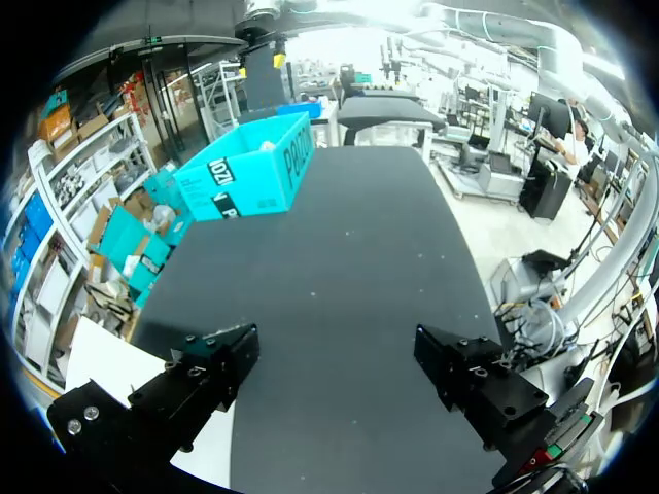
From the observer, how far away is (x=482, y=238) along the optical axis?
135.4cm

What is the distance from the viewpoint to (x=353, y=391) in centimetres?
23.1

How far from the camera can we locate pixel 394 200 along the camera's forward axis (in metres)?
0.487

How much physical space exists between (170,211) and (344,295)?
204.4 cm

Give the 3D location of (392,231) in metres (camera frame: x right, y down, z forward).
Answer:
(0.112, -0.043, 0.417)

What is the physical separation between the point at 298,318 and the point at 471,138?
2.558 m

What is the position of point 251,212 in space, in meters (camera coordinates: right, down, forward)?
(-0.201, -0.097, 0.489)

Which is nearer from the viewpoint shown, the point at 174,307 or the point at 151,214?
the point at 174,307

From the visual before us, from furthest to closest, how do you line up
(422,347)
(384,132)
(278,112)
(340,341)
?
(384,132) → (278,112) → (340,341) → (422,347)

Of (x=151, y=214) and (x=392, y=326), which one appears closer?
(x=392, y=326)

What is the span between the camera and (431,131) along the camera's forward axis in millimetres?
1150

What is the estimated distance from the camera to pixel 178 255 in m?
0.432

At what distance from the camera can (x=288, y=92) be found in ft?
4.515

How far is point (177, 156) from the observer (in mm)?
2253

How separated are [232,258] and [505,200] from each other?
227.0 centimetres

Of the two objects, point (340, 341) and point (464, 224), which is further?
point (464, 224)

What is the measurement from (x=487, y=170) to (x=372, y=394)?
203.7cm

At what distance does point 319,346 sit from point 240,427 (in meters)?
0.167

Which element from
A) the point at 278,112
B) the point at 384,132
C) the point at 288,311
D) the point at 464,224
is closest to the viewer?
the point at 288,311

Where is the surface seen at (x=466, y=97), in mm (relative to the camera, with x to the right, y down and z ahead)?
(1980, -2356, 2202)

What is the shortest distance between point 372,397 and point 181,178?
584mm

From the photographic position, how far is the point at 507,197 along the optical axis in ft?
5.080

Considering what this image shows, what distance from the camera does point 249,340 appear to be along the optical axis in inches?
3.37
